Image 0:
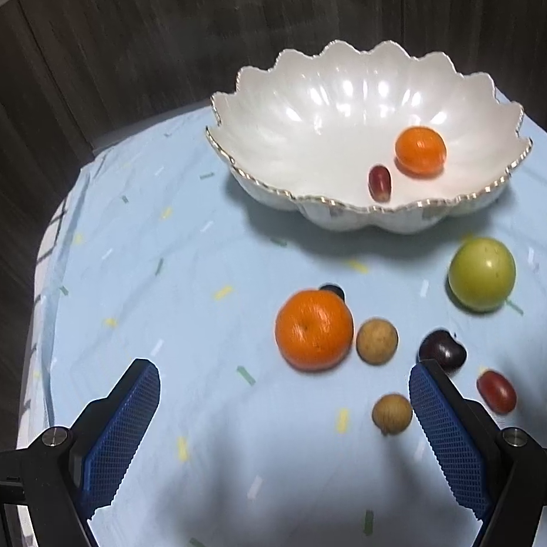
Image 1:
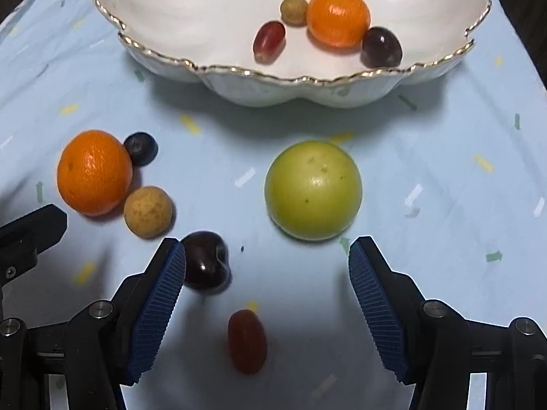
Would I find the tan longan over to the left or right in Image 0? right
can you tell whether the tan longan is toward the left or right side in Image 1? left
